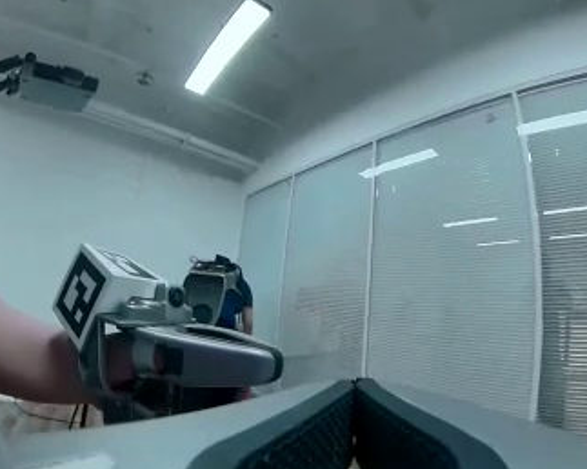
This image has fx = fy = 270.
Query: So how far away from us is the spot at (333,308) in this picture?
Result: 1.99 m.
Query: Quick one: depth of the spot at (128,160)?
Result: 3.12 m.
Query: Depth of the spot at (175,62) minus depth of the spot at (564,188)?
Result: 2.16 m.
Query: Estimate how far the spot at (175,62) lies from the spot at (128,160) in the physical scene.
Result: 1.29 m.
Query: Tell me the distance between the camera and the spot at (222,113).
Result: 3.46 m.
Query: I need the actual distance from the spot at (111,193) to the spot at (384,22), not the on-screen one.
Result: 3.28 m.
